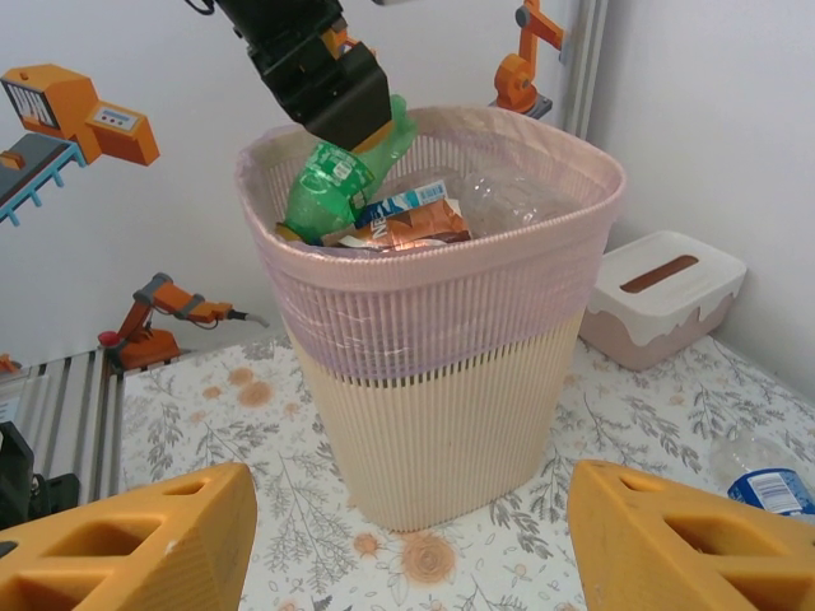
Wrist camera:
Operator: Is the direct distance between the bin near (434, 353) and the gripper's fingertips at most 40 cm?
A: No B: Yes
Robot: B
Operator: if the gripper shifts left, is it moving away from the green bottle near (338, 181)?
A: Yes B: No
Robot: B
Operator: From what you can see on screen, is the green bottle near (338, 181) up or down from the bin near (434, 353)?
A: up B: down
Robot: A
